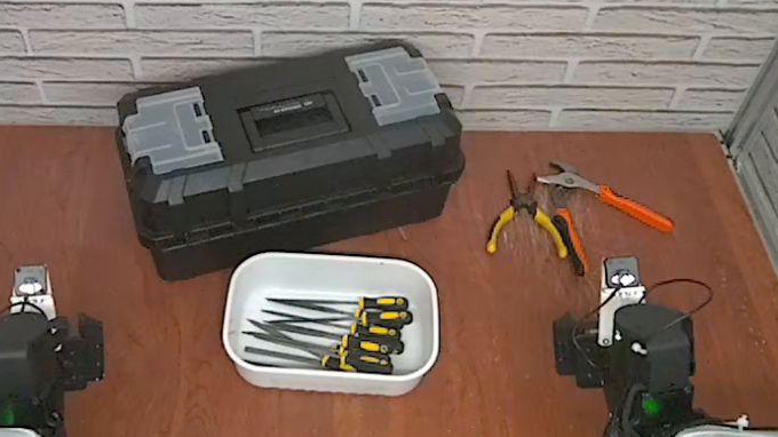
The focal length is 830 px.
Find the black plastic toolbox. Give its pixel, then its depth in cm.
(352, 143), 98.0 cm
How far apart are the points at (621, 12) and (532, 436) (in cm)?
57.4
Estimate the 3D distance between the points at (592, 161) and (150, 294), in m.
0.656
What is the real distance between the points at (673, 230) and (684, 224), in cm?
2.3
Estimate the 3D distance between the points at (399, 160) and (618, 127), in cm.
47.2
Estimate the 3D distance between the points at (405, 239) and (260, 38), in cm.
34.3
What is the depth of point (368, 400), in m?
0.958
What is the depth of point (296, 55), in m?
1.165
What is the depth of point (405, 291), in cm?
102.7
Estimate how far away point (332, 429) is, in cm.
94.1
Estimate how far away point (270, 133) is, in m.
0.986
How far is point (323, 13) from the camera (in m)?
1.114
